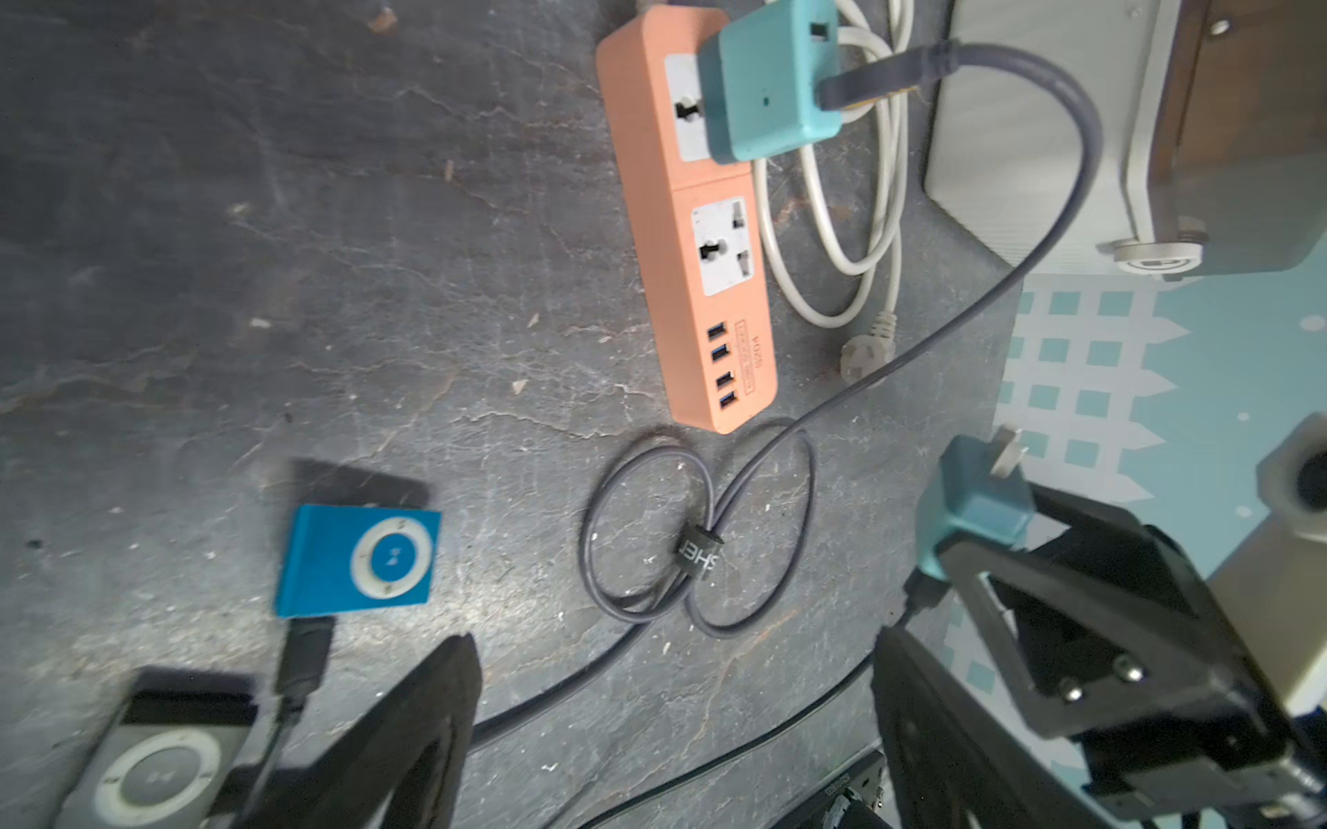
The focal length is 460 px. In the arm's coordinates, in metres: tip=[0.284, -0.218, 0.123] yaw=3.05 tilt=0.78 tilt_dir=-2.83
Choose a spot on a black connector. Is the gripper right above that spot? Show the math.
Black connector: at (309, 658)
Where the gripper would land: (475, 502)
Error right in the image ≈ -0.054 m
Error up in the image ≈ -0.028 m
Image right, in the arm's axes = (cos(yaw), sin(yaw)) = (cos(3.05), sin(3.05)) = (-0.996, 0.091)
Image up, in the arm's axes = (-sin(yaw), cos(yaw)) = (-0.091, -0.996)
Move = error right × image right + error up × image up = -0.054 × (-0.996, 0.091) + (-0.028) × (-0.091, -0.996) = (0.056, 0.023) m
New position = tip + move = (0.284, -0.218) + (0.056, 0.023) = (0.340, -0.195) m
Length of the move = √(0.056² + 0.023²) = 0.061 m
Lined up (within 0.02 m)? 0.061 ≥ 0.02, so no
